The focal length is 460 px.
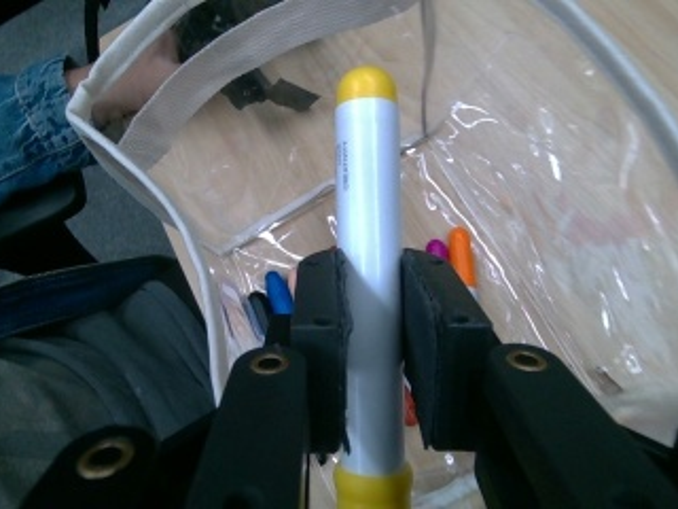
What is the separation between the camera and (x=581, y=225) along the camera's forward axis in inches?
13.57

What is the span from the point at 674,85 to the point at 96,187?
125.3cm

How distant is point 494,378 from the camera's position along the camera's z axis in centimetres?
6.9

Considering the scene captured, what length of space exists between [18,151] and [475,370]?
44.4 centimetres

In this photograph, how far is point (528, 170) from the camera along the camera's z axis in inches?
14.32

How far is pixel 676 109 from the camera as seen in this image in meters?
0.358

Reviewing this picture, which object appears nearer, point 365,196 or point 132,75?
point 365,196

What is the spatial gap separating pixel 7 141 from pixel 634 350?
1.688 feet

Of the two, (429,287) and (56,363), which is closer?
(429,287)

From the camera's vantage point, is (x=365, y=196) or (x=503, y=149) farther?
(x=503, y=149)

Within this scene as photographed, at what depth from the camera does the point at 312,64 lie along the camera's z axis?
1.404 ft

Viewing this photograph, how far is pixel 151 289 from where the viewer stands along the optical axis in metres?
0.475

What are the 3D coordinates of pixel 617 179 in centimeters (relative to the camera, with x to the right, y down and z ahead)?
(21.1, -5.7, 35.0)

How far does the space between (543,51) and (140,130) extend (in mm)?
337

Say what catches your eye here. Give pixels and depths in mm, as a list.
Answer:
- yellow marker (369, 202): 122 mm
- pouch (562, 202): 352 mm

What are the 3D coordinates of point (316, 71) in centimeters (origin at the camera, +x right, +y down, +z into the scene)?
(-2.1, -17.0, 42.5)

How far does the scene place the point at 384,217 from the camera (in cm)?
12.1

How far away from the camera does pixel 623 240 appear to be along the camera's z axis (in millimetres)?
337
